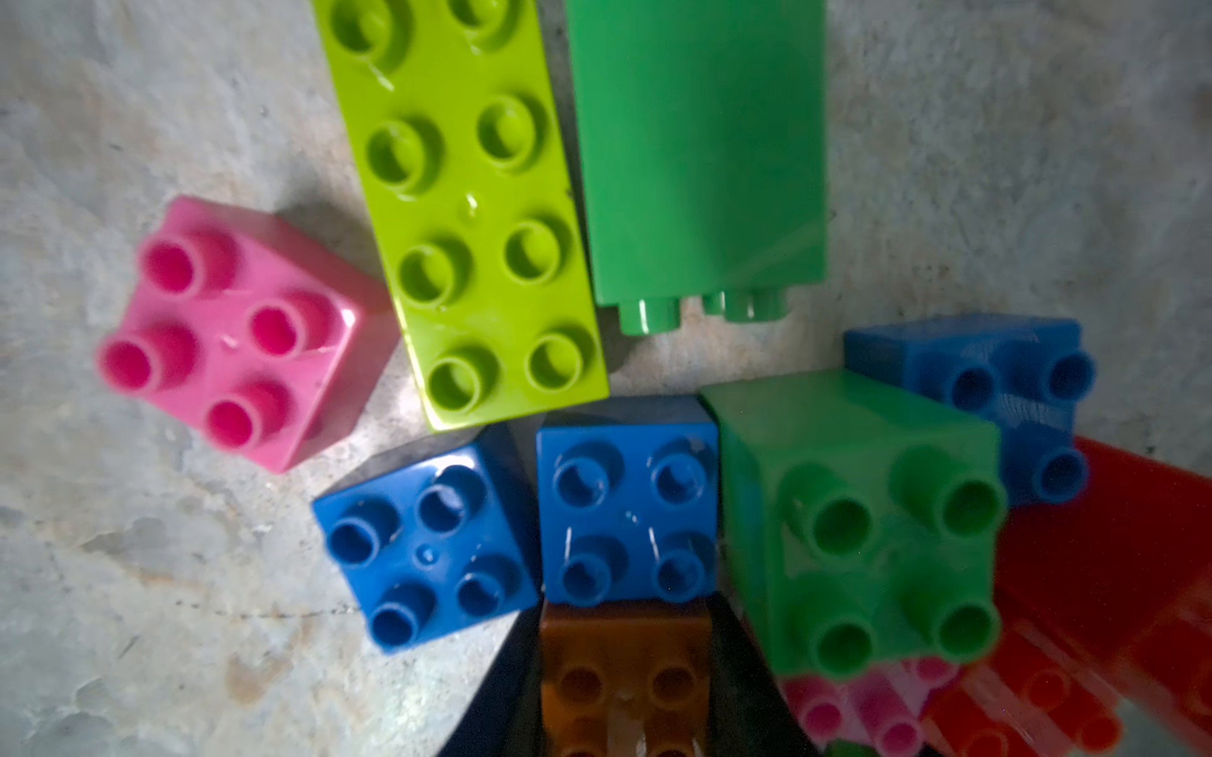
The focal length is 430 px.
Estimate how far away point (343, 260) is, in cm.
7.8
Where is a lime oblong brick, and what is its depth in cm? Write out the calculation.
Location: (439, 67)
Endpoints: (371, 217), (568, 176)
Apparent size = √((568 - 371)² + (217 - 176)²) = 201 px
Actual size ≈ 2.9 cm
Distance = focal length · actual size / apparent size = 430 · 2.9 / 201 = 6.2 cm
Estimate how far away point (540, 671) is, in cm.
7.7
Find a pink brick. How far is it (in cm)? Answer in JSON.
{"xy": [254, 340], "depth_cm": 6.1}
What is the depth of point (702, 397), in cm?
8.5
